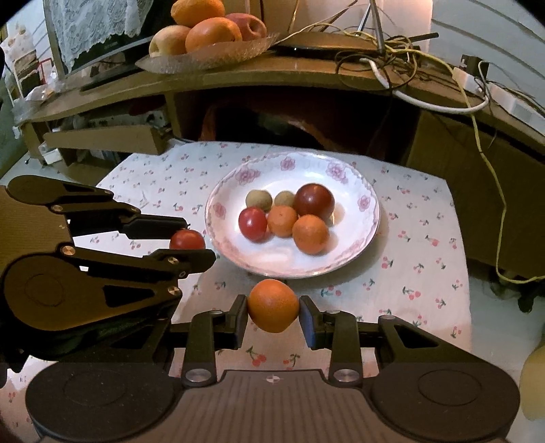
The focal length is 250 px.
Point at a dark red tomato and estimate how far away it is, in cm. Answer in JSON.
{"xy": [314, 202], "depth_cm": 24.2}
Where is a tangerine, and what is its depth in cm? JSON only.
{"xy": [273, 305], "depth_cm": 13.0}
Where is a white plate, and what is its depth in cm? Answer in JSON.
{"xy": [368, 204], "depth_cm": 25.3}
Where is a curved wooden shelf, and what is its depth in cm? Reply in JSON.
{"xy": [238, 79], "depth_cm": 29.7}
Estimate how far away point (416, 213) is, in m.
0.274
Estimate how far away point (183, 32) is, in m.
0.276
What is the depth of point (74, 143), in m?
0.513
